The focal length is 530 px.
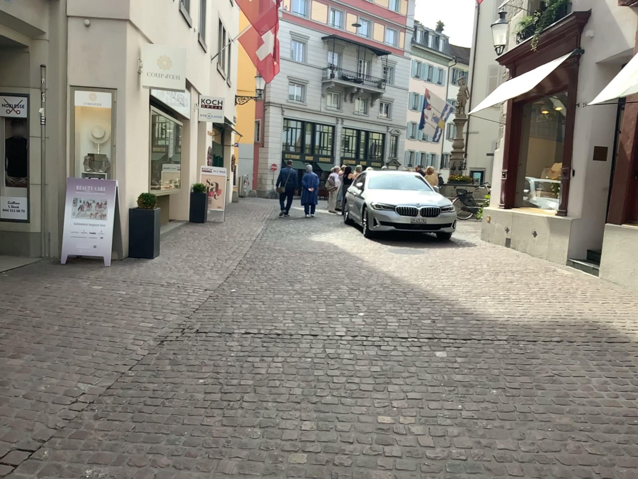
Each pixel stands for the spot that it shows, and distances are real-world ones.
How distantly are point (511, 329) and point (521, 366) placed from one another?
0.93m

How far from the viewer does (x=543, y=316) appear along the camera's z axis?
4988mm

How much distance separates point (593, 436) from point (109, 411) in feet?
8.53

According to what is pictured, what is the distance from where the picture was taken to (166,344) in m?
4.14

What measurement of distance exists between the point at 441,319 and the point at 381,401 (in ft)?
6.17

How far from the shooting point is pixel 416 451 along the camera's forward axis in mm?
2600

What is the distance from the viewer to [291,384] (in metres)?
3.39

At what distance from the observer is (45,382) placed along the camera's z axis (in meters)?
3.37

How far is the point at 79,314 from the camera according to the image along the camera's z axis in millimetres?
4797

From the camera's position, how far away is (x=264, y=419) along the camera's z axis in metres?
2.93

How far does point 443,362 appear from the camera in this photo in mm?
3779

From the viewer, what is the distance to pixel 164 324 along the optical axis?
4629 millimetres

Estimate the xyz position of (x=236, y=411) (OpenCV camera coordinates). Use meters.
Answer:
(-0.43, 0.97, 3.02)

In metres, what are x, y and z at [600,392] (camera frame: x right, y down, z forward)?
(1.77, 0.94, 3.30)

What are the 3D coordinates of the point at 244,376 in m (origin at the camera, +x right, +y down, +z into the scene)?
(-0.46, 0.90, 3.52)

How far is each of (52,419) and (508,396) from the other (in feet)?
8.53

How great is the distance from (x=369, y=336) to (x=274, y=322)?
2.97 ft
